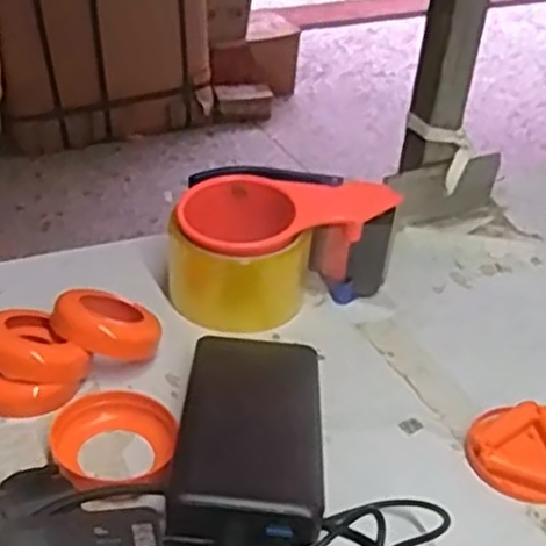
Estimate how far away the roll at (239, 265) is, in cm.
54.2
